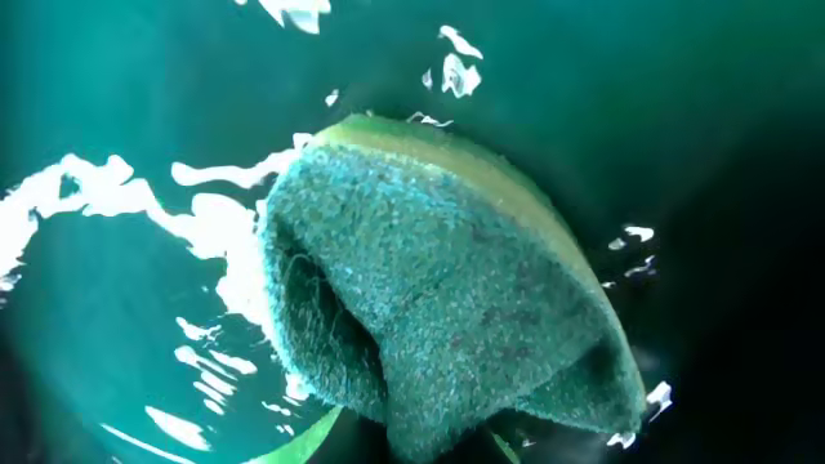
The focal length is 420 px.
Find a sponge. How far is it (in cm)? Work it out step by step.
Pixel: (445, 317)
Endpoints: (271, 306), (584, 259)
Span in the image = sqrt((584 - 271)^2 + (306 - 259)^2) = 317 px
Physical span: about 5.6 cm
Distance = focal length * physical span / span in the image = 420 * 5.6 / 317 = 7.4 cm
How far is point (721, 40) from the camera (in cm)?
6.8
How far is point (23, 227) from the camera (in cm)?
10.8
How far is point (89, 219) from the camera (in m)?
0.104
